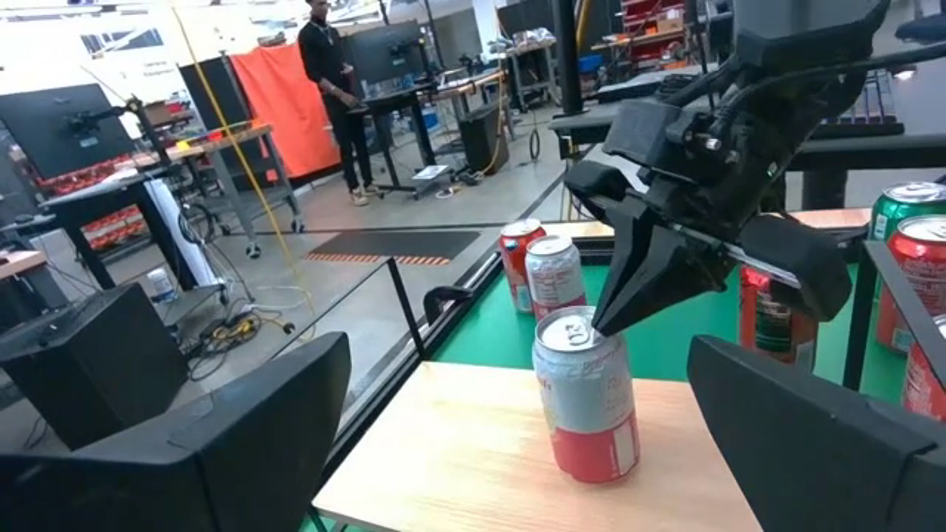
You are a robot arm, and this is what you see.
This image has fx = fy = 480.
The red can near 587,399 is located 224 mm from the end effector's fingertips.
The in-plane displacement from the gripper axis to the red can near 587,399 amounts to 62 mm to the right and 132 mm down.
